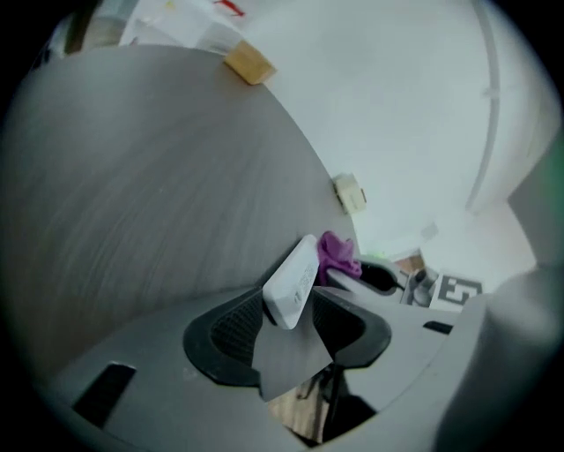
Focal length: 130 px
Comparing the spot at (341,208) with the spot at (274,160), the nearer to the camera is the spot at (274,160).
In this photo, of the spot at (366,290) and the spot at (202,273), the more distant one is the spot at (366,290).
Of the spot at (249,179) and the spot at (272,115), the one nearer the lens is the spot at (249,179).
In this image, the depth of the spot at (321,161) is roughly 708 millimetres.
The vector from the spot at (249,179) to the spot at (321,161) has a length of 689 millimetres.
